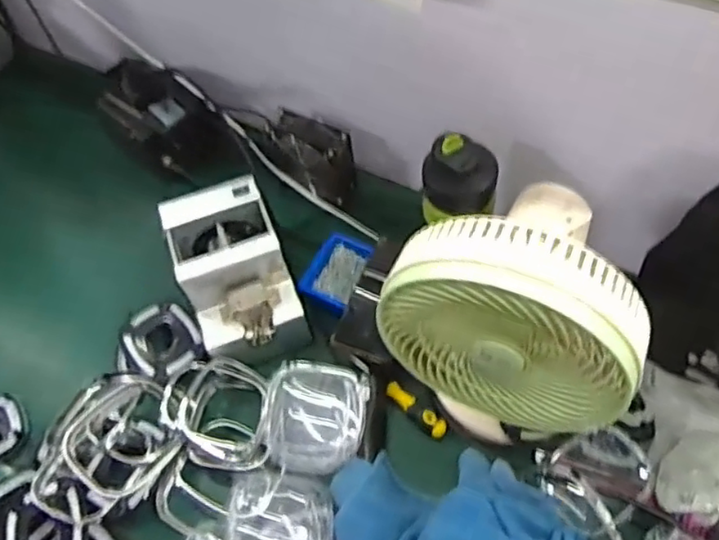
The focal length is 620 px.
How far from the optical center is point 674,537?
58.4 cm

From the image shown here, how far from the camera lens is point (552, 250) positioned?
45.9cm

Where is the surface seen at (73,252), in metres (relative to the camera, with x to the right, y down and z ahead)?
(-0.515, -0.032, 1.163)

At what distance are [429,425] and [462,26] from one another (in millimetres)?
585

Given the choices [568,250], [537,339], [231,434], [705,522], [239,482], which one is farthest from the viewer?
[231,434]

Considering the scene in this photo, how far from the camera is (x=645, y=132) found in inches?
33.35

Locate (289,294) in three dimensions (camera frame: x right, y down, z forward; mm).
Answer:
(-84, 30, 778)

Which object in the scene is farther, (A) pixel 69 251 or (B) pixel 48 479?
(A) pixel 69 251

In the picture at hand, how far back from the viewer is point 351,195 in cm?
95.7

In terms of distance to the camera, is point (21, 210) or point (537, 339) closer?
point (537, 339)

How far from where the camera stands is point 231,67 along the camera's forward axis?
1356mm

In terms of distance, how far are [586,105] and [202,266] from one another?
0.580 metres

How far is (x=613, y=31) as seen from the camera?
84.9cm

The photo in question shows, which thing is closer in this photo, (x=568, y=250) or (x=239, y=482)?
(x=568, y=250)

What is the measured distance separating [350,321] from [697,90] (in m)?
0.548

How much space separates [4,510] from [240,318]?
34.2cm

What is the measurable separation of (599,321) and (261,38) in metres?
1.115

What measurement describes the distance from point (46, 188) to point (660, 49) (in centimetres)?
101.0

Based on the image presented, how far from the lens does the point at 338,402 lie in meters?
0.727

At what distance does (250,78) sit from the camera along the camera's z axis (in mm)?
1391

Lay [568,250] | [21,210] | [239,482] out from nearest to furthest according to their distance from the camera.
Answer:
[568,250], [239,482], [21,210]

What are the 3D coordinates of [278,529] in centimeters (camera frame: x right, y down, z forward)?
(-8.9, 28.9, 69.8)

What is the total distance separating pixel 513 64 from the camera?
91.9 cm
